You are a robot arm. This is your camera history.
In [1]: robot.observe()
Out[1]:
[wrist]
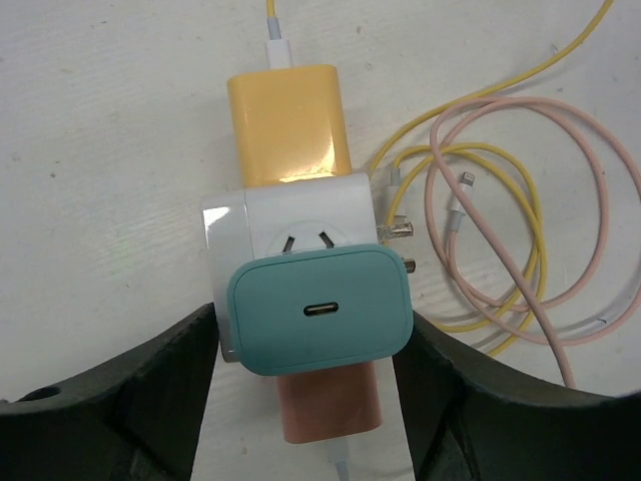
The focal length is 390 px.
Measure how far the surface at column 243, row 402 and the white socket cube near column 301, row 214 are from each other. 10.9 cm.
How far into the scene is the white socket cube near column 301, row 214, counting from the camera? 13.1 cm.
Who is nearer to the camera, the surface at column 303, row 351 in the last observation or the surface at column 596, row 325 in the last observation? The surface at column 303, row 351 in the last observation.
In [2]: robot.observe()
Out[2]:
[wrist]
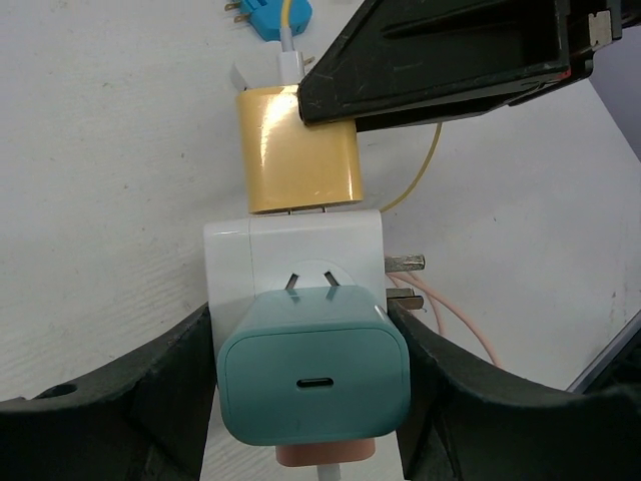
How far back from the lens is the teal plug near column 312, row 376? 8.6 cm.
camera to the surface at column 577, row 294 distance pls 39.0 cm.
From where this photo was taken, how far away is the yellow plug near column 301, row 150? 13.2 cm.
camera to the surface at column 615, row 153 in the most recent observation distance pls 50.2 cm.
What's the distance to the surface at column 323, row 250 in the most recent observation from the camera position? 12.9 cm.
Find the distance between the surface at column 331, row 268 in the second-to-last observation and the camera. 9.2 cm.
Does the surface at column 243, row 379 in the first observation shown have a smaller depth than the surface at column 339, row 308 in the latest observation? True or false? False.
